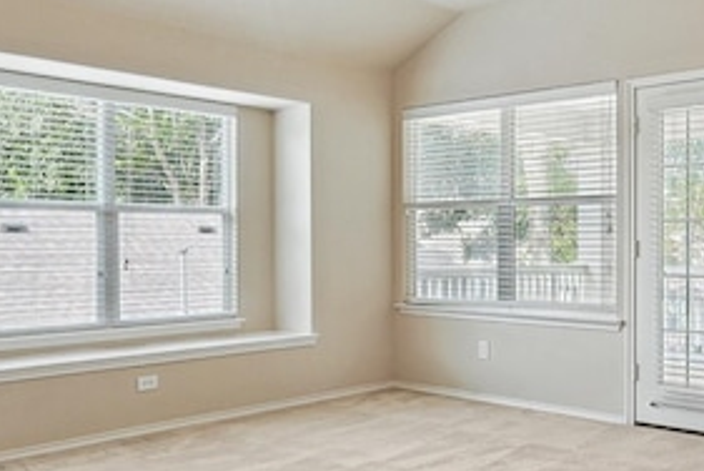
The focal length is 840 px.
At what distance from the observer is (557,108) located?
5602mm

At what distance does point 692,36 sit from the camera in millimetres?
4839

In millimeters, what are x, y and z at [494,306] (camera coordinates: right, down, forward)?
(1036, 513, 5967)

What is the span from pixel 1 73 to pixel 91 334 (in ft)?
5.34

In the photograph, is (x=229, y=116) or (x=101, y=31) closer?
(x=101, y=31)

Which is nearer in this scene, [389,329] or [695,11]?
[695,11]

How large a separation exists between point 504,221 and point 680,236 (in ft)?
4.40

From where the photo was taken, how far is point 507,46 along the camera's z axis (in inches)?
228

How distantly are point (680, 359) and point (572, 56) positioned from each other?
6.77 ft

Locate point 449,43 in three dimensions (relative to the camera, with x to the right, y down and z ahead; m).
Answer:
(0.74, -1.42, 6.18)

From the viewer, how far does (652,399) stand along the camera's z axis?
5050 millimetres

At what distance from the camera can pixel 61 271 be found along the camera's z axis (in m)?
5.29

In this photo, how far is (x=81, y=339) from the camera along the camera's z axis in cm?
530

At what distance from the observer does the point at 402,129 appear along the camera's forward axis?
6567 millimetres

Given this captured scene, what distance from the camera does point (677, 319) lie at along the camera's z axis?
16.3 feet

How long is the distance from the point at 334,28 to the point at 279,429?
270cm

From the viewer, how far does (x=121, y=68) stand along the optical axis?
16.8 feet

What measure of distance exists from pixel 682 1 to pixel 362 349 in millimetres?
3337

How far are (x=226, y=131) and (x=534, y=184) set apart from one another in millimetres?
2227

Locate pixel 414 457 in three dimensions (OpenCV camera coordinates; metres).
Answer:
(0.34, 1.18, 4.47)

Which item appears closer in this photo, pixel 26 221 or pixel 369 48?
pixel 26 221
